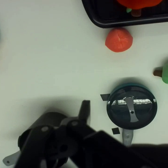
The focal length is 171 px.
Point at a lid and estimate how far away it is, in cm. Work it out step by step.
Pixel: (142, 116)
Opposite edges: (114, 123), (148, 90)
Size in the image = √((148 - 114)² + (123 - 90)²) = 47 px
True size ≈ 11.1 cm
Depth = focal length × true size / size in the image = 171 × 11.1 / 47 = 40.4 cm
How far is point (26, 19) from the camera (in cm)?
36.0
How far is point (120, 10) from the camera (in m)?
0.326
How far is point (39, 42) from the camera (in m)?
0.375
